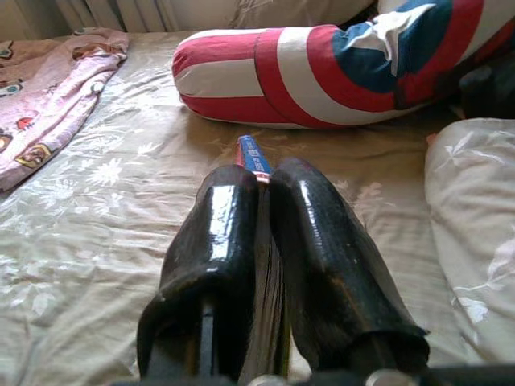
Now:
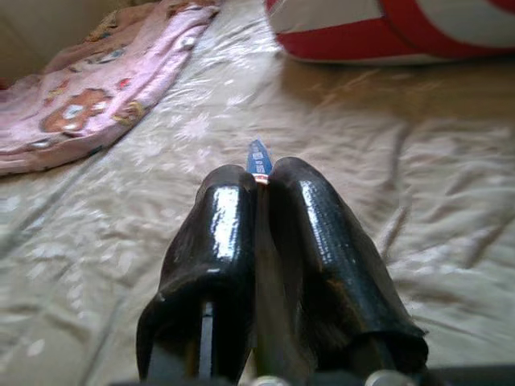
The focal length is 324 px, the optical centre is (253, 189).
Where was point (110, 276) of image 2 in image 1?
[24, 319]
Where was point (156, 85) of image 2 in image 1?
[65, 129]
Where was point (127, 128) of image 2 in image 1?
[32, 171]
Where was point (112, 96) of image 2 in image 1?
[12, 135]
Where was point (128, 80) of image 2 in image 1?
[30, 120]
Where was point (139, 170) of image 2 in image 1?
[50, 214]
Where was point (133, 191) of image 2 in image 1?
[44, 235]
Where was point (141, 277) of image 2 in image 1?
[59, 316]
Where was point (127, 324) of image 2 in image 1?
[47, 362]
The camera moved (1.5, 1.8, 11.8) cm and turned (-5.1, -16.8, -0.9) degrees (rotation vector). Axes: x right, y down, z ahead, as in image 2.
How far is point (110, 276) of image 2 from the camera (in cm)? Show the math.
Same point in image 1: (24, 319)
Lens distortion: small
With the camera's turn undone = (24, 319) rotated by (5.1, 16.8, 0.9) degrees = (148, 269)
Disparity in x = 148 - 110 = 38 px
Pixels from centre = 148 - 253 = -105 px
Depth = (focal length * move right - pixels from centre * move ahead) / disparity = (324 * 1.5 - (-105) * 11.8) / 38 = (486 - (-1239)) / 38 = 1725 / 38 = 45.4 cm
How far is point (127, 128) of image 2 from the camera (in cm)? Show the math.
Same point in image 1: (32, 171)
Lens distortion: small
With the camera's turn undone = (32, 171) rotated by (5.1, 16.8, 0.9) degrees = (150, 144)
Disparity in x = 150 - 127 = 23 px
Pixels from centre = 150 - 253 = -103 px
Depth = (focal length * move right - pixels from centre * move ahead) / disparity = (324 * 1.5 - (-103) * 11.8) / 23 = (486 - (-1215.4)) / 23 = 1701.4 / 23 = 74.0 cm
